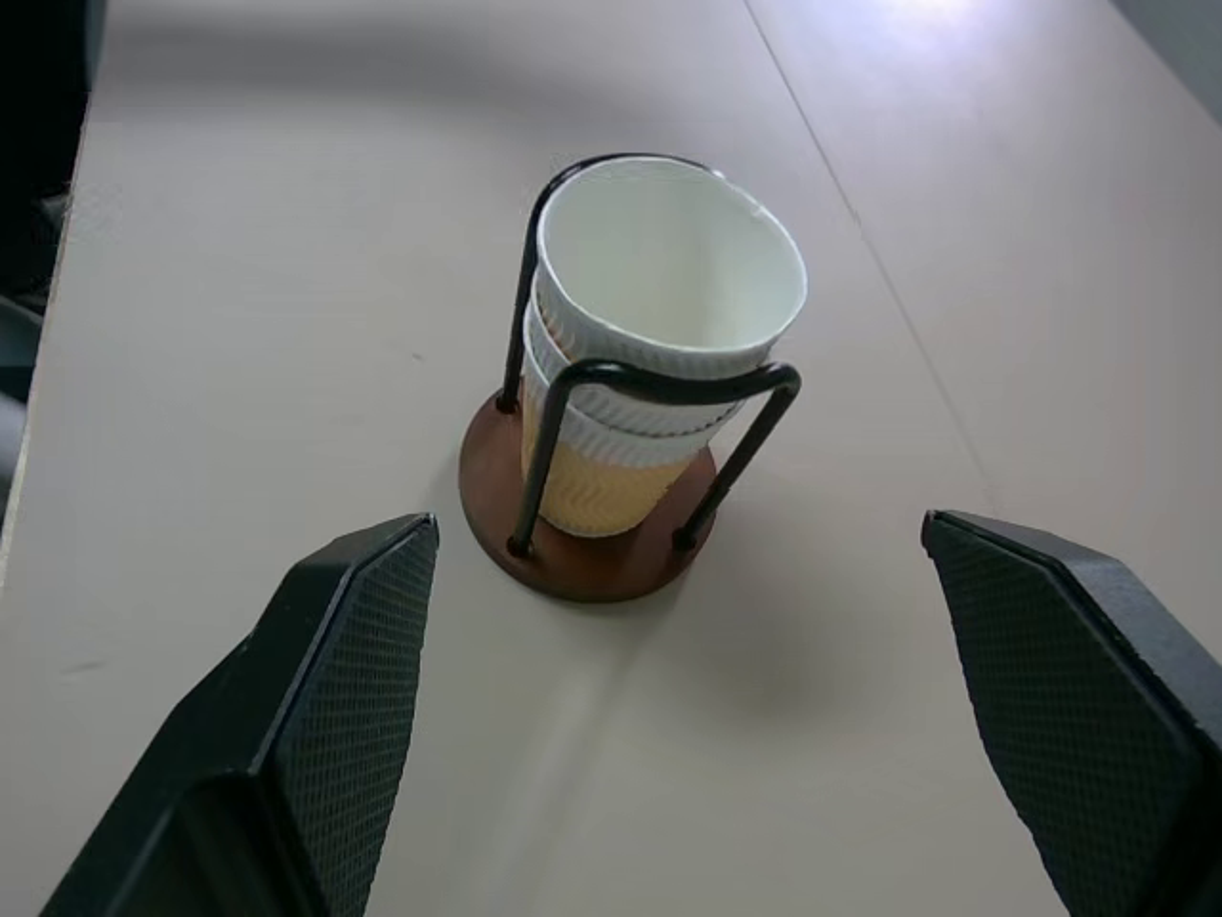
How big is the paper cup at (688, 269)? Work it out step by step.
True span ~ 7.5 cm
Endpoints: (539, 246), (807, 288)
Apparent span = sqrt((807 - 539)**2 + (288 - 246)**2) = 271 px
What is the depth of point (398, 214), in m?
0.367
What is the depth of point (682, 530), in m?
0.281
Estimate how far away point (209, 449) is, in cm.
28.5
